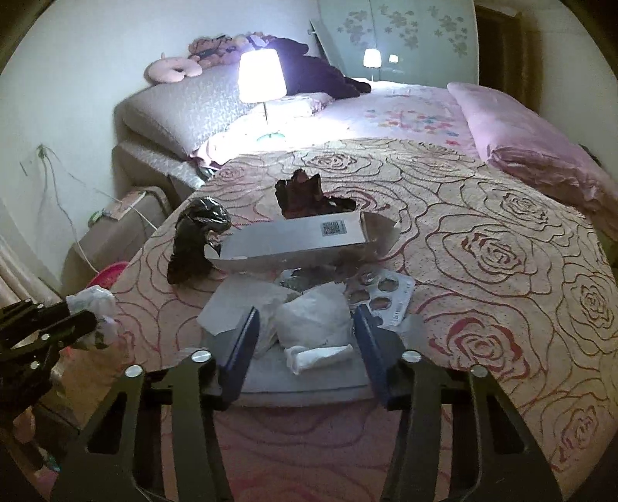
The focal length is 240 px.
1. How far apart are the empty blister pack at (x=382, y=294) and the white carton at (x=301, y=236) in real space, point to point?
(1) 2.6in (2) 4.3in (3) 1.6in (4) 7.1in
1
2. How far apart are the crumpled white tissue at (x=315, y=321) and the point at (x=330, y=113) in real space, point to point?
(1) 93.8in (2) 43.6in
2
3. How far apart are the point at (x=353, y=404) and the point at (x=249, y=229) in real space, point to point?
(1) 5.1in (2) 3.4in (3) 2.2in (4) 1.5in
1
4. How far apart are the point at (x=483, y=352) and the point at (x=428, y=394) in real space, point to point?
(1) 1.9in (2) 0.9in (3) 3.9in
3
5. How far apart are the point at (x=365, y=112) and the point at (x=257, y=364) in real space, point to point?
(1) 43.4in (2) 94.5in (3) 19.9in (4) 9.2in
1
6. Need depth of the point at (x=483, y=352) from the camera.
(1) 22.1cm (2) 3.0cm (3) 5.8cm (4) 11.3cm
4
